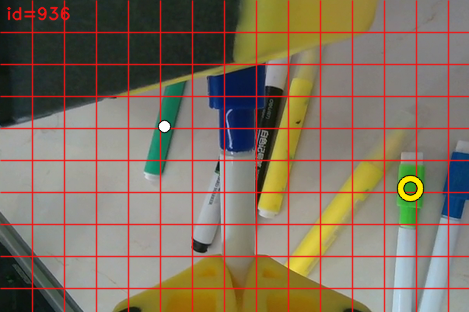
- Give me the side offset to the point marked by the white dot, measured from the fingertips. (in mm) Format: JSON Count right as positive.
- {"right_mm": -68}
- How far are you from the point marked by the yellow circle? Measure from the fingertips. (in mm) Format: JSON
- {"answer_mm": 123}
